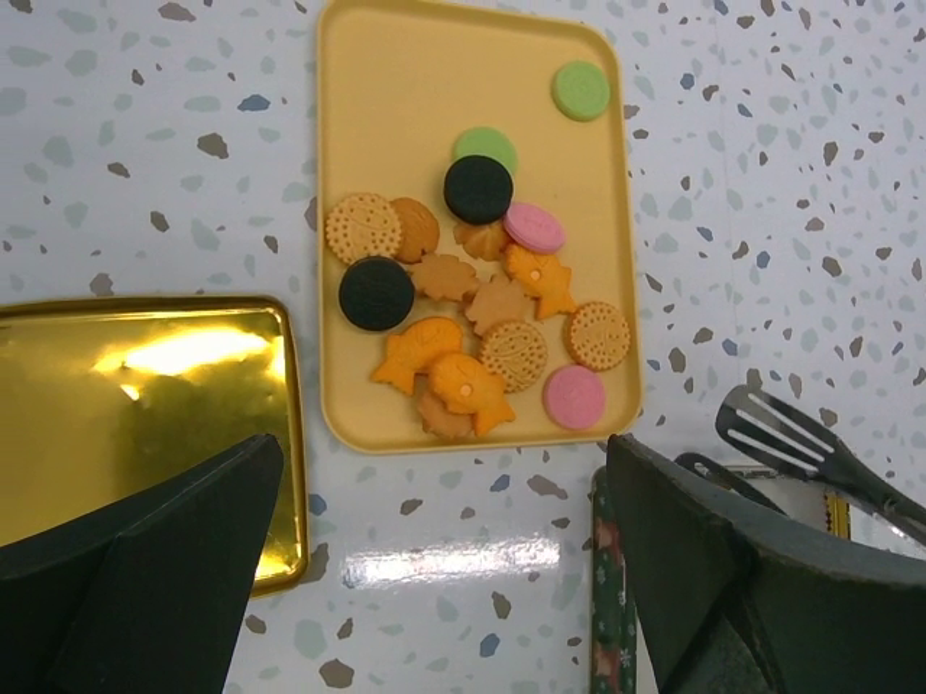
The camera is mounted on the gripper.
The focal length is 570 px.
What distance separates the yellow tray at <413, 71> from the camera? -> About 39.0cm.
Estimate depth: the black cookie at <478, 184>. -> About 36.8cm.
Not the length, the width: how wide is the black cookie at <478, 184>? -> About 4.5cm.
What distance is the orange fish-shaped cookie at <431, 339> from the camera at? -> About 35.3cm.
